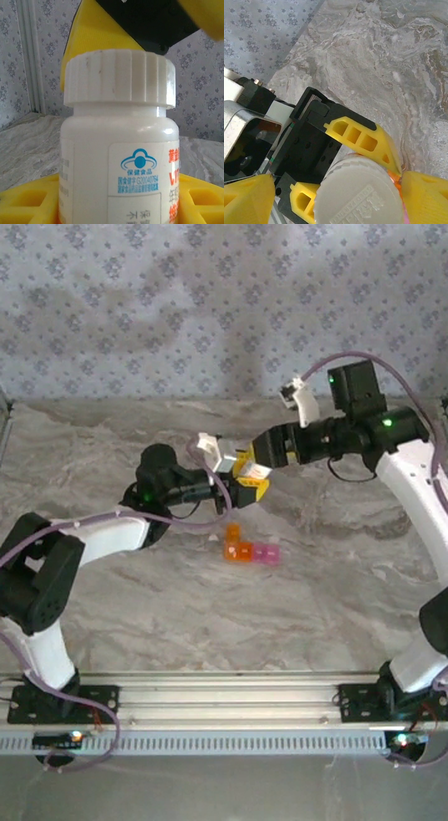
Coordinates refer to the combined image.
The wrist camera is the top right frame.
**Which is closer to where the photo was taken from, the surface at [379, 210] or the surface at [388, 140]?**
The surface at [379, 210]

**Check which of the surface at [274, 187] and the surface at [265, 57] is farther from the camera.**
The surface at [265, 57]

**How much distance lies between the cap at [358, 199] and the surface at [440, 110], point to point? No need to be exact. Spell it out.**
Three hundred thirty-one millimetres

**How far is the cap at [358, 199] from me, looking through this camera? No need to be exact. Spell it out.**
Eighty-one millimetres

**The surface at [337, 137] nearer to the lens than the surface at [242, 107]?**
No

**Judging from the image, how far is the surface at [337, 137] from the surface at [274, 187]? No need to be exact. Spell it out.**
Sixty millimetres

**How far off is the surface at [440, 110] from whoever took this picture? No need to be exact. Spell it out.**
Three hundred forty-eight millimetres

